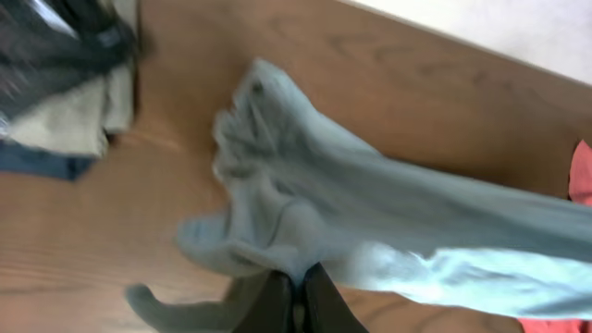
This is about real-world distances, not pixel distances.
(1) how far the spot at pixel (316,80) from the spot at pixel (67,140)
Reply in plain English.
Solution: Straight-line distance, the spot at pixel (316,80) to the spot at pixel (67,140): 36.3 cm.
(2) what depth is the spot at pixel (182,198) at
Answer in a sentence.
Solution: The z-distance from the camera to the spot at pixel (182,198) is 40.7 cm.
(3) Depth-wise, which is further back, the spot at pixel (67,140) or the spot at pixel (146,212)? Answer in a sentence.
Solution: Of the spot at pixel (67,140) and the spot at pixel (146,212), the one farther from the camera is the spot at pixel (146,212).
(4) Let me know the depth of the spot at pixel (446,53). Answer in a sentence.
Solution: The spot at pixel (446,53) appears at a camera distance of 62.8 cm.
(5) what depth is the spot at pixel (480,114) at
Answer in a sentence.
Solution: The spot at pixel (480,114) appears at a camera distance of 61.9 cm.
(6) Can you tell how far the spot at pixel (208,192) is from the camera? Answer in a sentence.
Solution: As far as I can tell, the spot at pixel (208,192) is 41.9 cm from the camera.
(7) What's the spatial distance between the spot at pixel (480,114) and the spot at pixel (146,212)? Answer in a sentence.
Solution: As the crow flies, the spot at pixel (480,114) to the spot at pixel (146,212) is 64.3 cm.
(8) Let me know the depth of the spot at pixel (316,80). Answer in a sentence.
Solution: The z-distance from the camera to the spot at pixel (316,80) is 51.6 cm.
